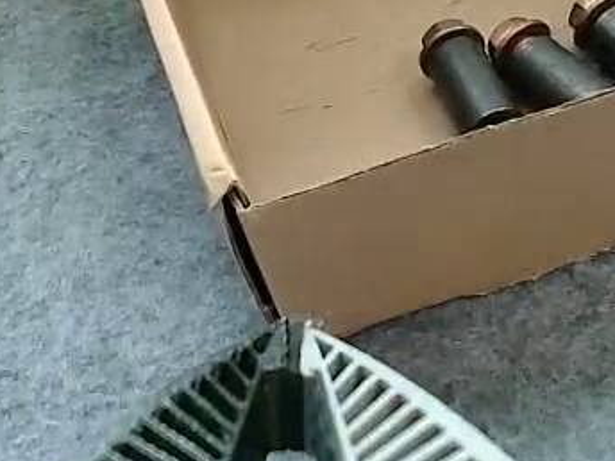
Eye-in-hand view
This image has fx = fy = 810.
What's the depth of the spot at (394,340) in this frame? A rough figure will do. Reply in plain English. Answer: Roughly 8 in from the viewpoint.
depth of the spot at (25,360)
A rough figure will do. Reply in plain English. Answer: 9 in, roughly.
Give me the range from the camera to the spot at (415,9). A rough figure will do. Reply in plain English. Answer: I'd estimate 11 in.
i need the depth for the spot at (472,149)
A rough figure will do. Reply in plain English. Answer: That's 6 in.
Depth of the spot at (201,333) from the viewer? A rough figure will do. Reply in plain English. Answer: The depth is 9 in.
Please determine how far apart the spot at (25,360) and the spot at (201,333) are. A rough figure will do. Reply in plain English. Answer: Roughly 2 in in a straight line.
